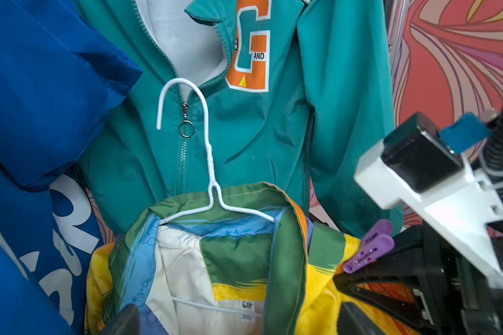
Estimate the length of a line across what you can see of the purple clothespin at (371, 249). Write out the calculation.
Real size ~ 4.7 cm
Endpoints: (351, 273), (392, 226)
Apparent size = sqrt((392 - 351)**2 + (273 - 226)**2) = 62 px
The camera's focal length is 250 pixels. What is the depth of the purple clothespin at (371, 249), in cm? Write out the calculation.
Depth = focal length * real size / apparent size = 250 * 4.7 / 62 = 19.0 cm
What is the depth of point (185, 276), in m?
0.26
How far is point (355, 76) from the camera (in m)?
0.25
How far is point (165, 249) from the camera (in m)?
0.26
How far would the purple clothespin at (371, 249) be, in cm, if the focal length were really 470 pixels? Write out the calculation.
Depth = focal length * real size / apparent size = 470 * 4.7 / 62 = 35.6 cm
